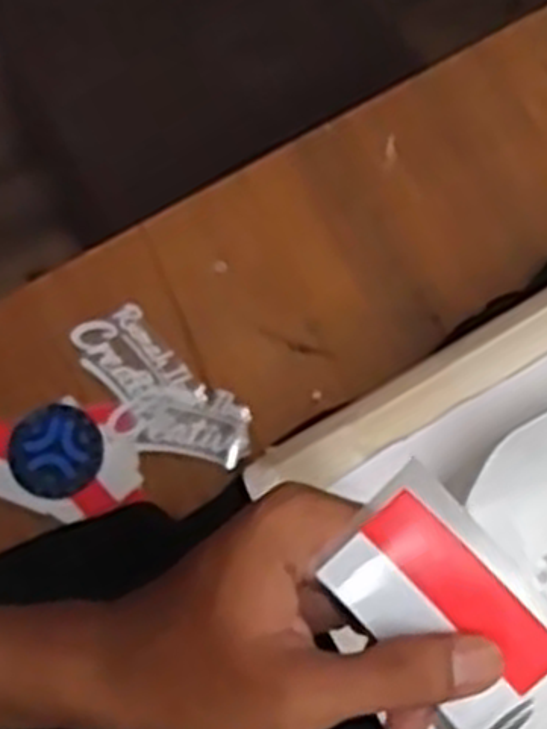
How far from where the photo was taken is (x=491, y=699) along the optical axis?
347 millimetres

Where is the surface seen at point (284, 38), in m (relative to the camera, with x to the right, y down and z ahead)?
(0.011, -0.303, 1.114)

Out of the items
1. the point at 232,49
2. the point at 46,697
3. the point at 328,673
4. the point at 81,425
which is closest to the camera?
the point at 328,673

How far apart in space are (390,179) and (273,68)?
1.363ft

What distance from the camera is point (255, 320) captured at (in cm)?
74.6

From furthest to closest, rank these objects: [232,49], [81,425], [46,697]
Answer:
[232,49] → [81,425] → [46,697]

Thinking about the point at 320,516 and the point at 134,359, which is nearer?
the point at 320,516

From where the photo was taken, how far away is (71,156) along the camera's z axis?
1.215m

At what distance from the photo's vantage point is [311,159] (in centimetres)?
75.7

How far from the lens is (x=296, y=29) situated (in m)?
1.111

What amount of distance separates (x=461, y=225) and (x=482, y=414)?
0.747 ft

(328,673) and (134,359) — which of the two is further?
(134,359)

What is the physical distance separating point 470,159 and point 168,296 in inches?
8.39

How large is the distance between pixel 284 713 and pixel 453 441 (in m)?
0.234

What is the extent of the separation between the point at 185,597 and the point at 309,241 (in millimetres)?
419

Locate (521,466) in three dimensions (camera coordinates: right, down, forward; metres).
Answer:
(0.112, 0.046, 0.515)

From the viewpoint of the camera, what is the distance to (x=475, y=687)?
1.110 feet

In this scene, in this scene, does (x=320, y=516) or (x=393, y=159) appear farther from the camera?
(x=393, y=159)

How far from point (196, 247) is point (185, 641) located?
0.425 m

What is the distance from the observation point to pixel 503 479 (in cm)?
51.2

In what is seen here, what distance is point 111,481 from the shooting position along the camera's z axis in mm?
713

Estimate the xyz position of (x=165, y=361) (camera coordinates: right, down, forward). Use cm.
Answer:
(-6.6, -0.1, 72.2)

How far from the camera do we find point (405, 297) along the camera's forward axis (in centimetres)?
73.7
